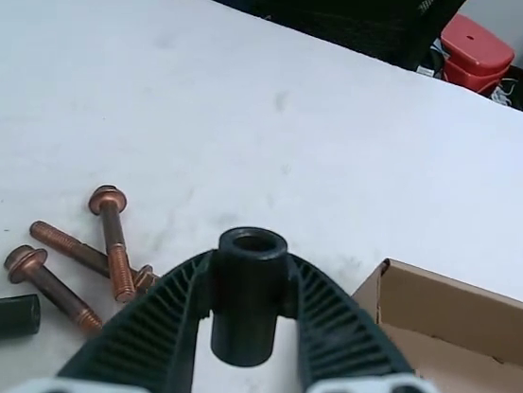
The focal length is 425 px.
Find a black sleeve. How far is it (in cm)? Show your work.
Position in the image: (252, 293)
Endpoints: (254, 227), (254, 365)
Size in the image = 365 - 227 = 138 px
True size ≈ 4.2 cm
Distance from the camera = focal length * true size / size in the image = 425 * 4.2 / 138 = 12.9 cm
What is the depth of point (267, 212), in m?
0.293
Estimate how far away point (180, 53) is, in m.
0.394
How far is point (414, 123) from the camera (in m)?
0.422
